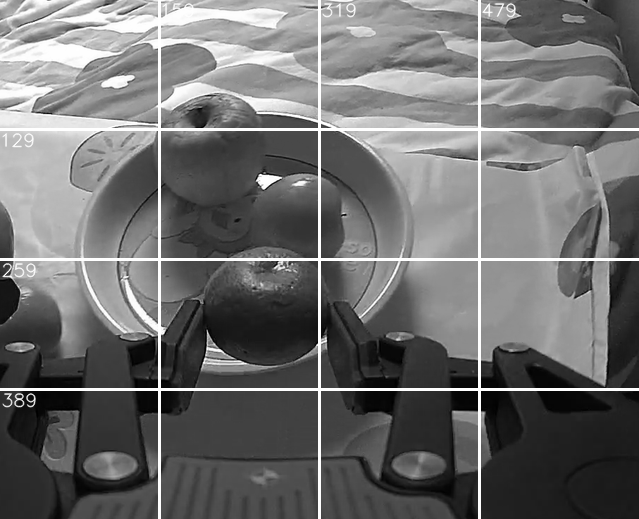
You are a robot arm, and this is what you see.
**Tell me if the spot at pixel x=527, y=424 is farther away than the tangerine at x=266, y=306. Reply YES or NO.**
NO

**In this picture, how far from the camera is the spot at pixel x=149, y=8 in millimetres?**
939 mm

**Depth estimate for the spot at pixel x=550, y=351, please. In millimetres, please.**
275 mm

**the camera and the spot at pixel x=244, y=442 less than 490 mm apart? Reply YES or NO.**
YES

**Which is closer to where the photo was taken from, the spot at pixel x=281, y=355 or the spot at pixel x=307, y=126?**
the spot at pixel x=281, y=355

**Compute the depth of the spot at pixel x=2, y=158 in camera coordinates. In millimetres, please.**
389 mm

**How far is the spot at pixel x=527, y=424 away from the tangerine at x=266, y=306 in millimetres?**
79 mm

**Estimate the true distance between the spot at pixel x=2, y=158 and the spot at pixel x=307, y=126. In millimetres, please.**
268 mm

